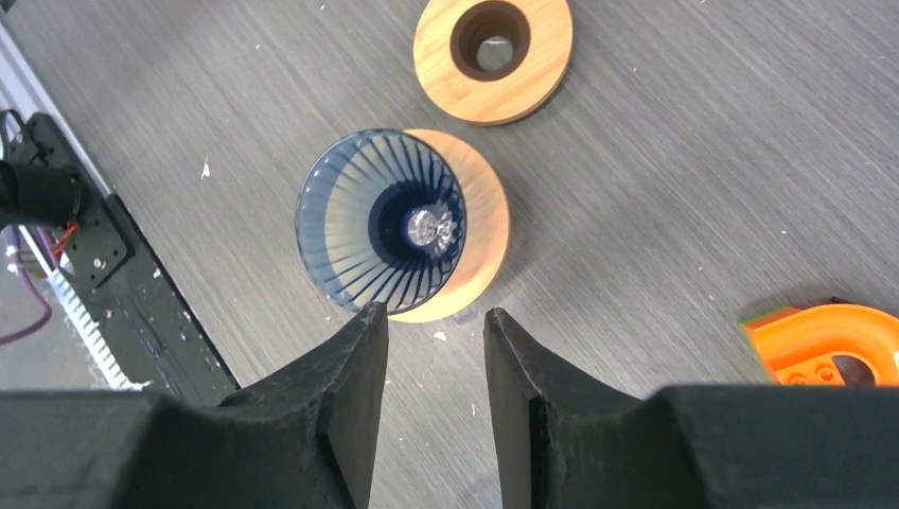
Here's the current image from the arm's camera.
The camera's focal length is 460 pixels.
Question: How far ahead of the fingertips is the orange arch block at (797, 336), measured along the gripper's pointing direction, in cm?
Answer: Close to 6.6 centimeters.

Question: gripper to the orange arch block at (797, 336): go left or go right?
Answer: Pretty sure it's right.

